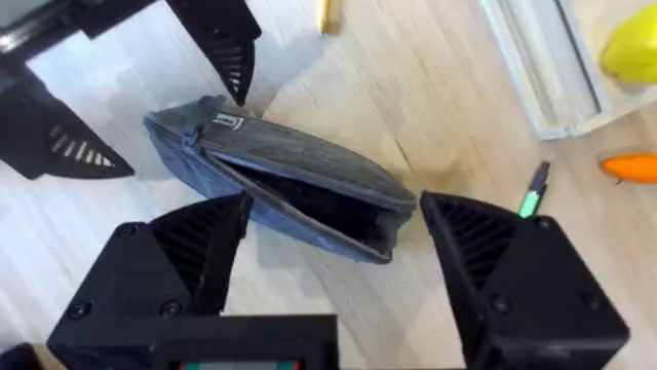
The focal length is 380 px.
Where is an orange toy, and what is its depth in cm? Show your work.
Location: (631, 168)
Edges: (628, 154), (628, 180)
Size in the image = 180 − 154 = 26 px
Physical size ≈ 2.5 cm
Distance from the camera = focal length × physical size / size in the image = 380 × 2.5 / 26 = 36.5 cm
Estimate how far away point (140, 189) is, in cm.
37.0
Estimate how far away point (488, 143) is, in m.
0.379
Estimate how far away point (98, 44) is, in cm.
36.9
